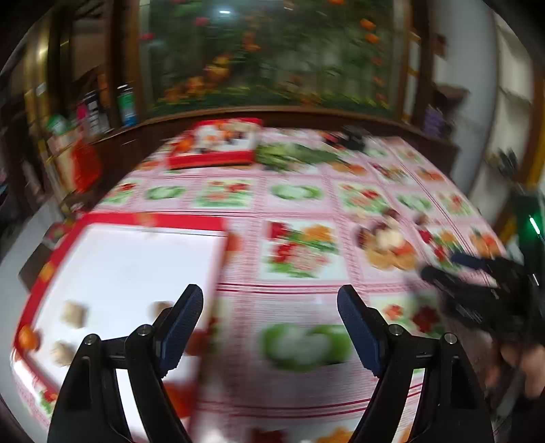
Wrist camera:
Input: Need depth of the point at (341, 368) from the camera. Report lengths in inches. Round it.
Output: 5
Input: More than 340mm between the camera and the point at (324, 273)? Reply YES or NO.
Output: NO
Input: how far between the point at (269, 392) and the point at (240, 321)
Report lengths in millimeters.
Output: 63
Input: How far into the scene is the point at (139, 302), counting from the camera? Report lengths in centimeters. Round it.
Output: 16
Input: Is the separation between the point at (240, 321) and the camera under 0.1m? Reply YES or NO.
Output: NO
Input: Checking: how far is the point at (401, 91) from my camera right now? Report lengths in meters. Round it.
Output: 0.86
